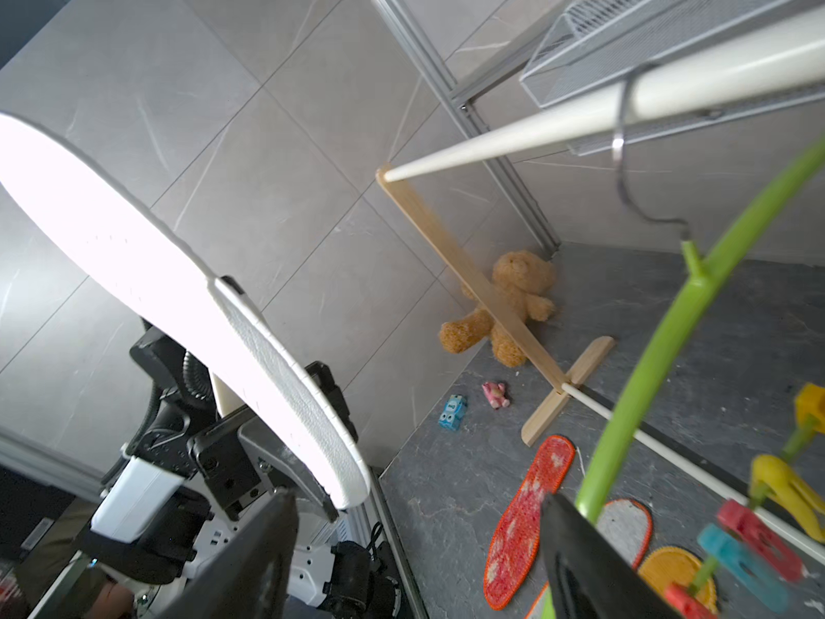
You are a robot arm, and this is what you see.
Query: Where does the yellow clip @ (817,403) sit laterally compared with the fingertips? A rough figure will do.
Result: 20 cm to the right
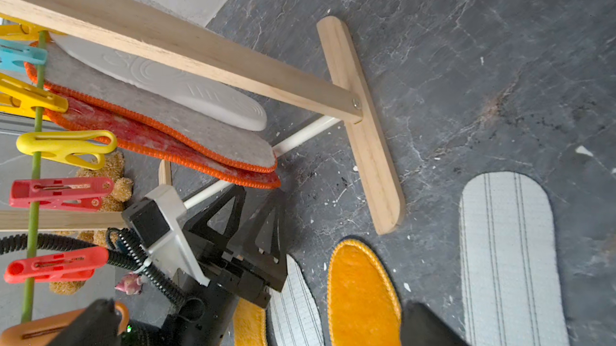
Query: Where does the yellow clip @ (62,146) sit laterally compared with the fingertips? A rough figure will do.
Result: 14 cm to the left
